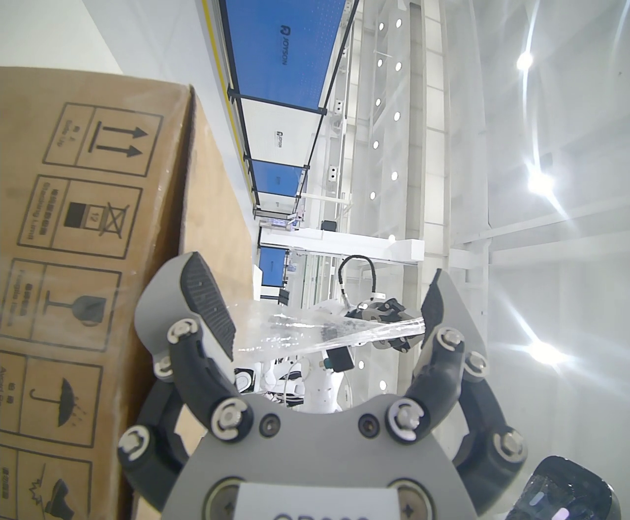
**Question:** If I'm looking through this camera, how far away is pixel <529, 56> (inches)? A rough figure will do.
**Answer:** 145 in

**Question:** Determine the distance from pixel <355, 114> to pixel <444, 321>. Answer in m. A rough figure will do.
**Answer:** 8.84 m

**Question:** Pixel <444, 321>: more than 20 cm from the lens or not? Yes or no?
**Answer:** no

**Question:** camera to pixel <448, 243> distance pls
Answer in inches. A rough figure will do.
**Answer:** 212 in

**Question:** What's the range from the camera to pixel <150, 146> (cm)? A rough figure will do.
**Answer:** 11 cm

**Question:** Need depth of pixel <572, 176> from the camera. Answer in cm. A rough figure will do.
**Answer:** 320 cm

